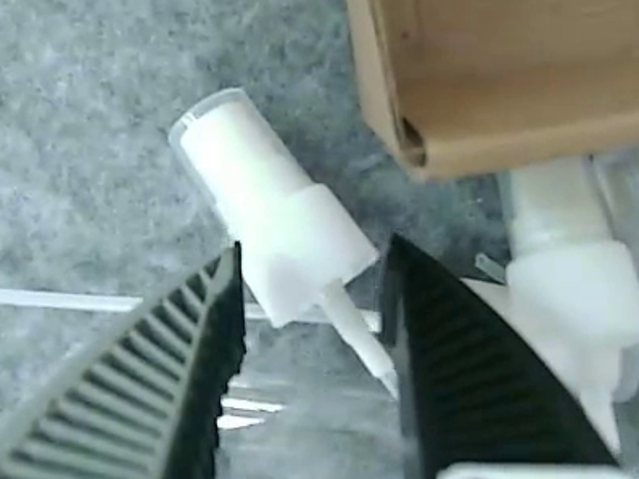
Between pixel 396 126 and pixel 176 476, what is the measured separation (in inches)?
1.99

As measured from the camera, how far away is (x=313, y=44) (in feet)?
0.437

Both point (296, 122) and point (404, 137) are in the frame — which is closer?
point (404, 137)

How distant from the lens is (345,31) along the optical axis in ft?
0.435

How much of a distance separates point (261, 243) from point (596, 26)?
0.238 ft

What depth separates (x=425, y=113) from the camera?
10.8cm

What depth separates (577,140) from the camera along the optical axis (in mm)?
90

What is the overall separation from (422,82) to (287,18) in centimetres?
2.8

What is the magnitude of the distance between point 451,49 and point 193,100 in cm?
4.9

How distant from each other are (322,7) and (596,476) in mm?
90

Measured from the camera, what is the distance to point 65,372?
0.100 metres

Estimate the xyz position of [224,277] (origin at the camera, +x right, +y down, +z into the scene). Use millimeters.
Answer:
(-16, 6, 120)

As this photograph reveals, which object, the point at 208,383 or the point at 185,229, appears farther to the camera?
the point at 185,229

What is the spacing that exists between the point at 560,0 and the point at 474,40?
0.017 meters

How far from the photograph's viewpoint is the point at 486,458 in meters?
0.086

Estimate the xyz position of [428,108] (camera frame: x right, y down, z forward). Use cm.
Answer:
(1.7, -2.0, 11.0)

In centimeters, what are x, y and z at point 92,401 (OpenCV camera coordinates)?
(-2.9, 2.1, 9.6)

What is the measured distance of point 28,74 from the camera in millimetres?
136

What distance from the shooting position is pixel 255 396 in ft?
0.504

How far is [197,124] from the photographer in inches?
5.27

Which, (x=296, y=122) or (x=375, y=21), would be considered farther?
(x=296, y=122)
